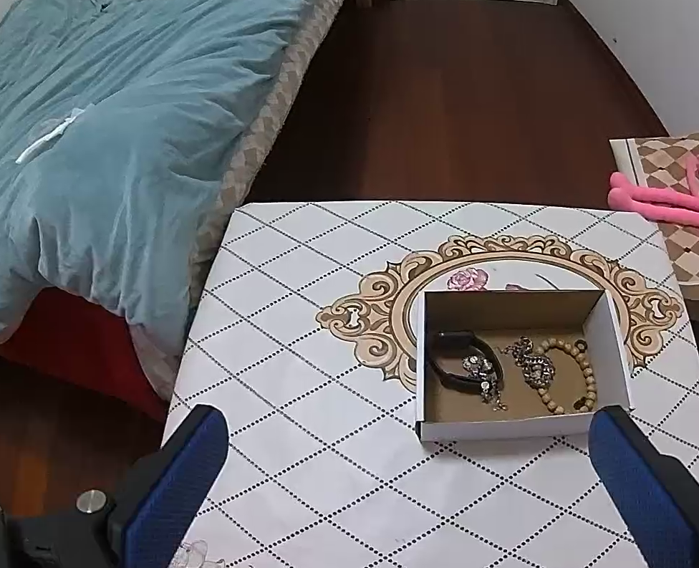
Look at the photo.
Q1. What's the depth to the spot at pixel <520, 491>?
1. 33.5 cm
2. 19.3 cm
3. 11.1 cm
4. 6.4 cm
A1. 1. 33.5 cm

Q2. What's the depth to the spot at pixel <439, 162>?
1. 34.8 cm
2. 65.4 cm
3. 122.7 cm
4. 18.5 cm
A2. 3. 122.7 cm

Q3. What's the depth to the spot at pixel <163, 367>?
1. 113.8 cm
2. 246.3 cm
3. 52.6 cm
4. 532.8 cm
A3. 3. 52.6 cm

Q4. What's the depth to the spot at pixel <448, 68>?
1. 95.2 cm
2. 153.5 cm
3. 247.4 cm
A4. 2. 153.5 cm

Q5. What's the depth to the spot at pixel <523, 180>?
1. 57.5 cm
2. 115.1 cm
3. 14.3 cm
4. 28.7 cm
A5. 2. 115.1 cm

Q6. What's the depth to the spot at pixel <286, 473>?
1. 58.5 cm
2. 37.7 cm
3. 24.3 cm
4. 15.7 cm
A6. 2. 37.7 cm

